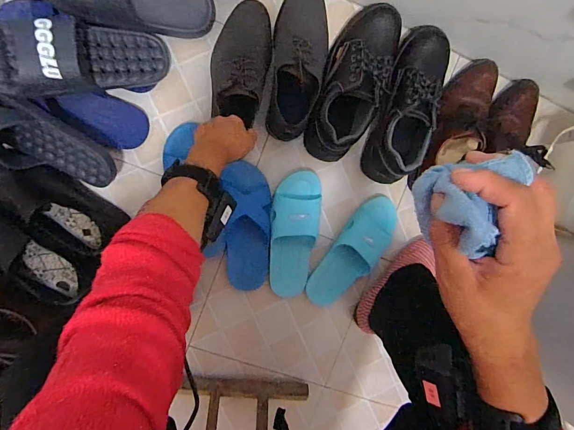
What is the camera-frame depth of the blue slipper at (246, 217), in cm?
71.0
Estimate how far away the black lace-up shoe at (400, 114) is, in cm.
67.9
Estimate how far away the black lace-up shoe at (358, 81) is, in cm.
65.5
